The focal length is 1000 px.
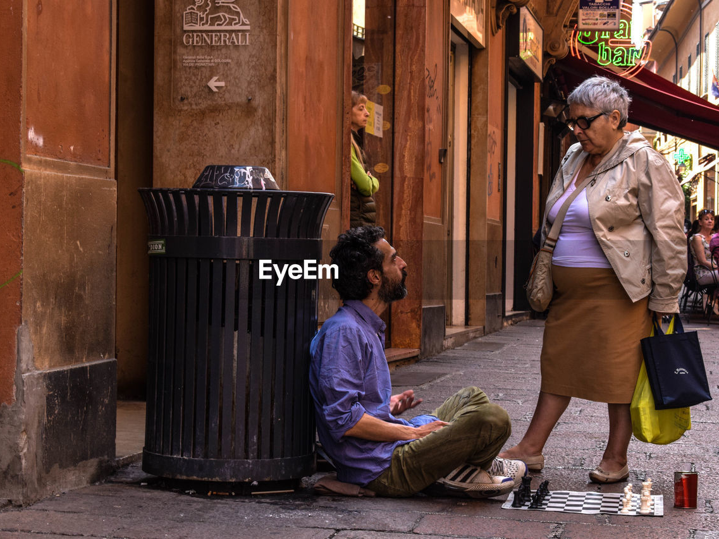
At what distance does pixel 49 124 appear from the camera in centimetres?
378

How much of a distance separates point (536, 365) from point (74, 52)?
18.9 ft

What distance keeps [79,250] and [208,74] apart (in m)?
2.10

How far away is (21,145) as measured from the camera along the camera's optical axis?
3.60m

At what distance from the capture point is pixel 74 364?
391 centimetres

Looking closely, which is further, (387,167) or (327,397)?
(387,167)

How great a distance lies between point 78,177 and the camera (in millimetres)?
3935

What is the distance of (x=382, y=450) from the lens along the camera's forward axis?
3.89 m

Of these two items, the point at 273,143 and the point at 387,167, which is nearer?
the point at 273,143

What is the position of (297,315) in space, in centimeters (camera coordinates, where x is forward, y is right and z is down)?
(391, -24, 18)

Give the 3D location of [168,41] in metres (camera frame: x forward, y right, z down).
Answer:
(5.81, -1.11, -1.33)

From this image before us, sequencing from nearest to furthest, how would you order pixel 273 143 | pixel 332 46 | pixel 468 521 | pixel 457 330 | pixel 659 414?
pixel 468 521
pixel 659 414
pixel 273 143
pixel 332 46
pixel 457 330

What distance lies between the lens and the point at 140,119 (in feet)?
19.7

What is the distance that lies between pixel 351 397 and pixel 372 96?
535 centimetres

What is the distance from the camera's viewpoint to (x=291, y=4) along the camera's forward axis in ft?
19.4

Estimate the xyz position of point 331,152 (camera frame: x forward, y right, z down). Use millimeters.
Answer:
(6731, -187, -787)

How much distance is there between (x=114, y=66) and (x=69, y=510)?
6.04ft

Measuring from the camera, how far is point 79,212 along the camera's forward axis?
3.94m

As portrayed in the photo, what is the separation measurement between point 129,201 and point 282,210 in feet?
7.80

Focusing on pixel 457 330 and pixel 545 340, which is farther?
pixel 457 330

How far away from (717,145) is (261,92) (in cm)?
1468

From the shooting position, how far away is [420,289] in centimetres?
866

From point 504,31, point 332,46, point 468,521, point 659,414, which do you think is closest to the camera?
point 468,521
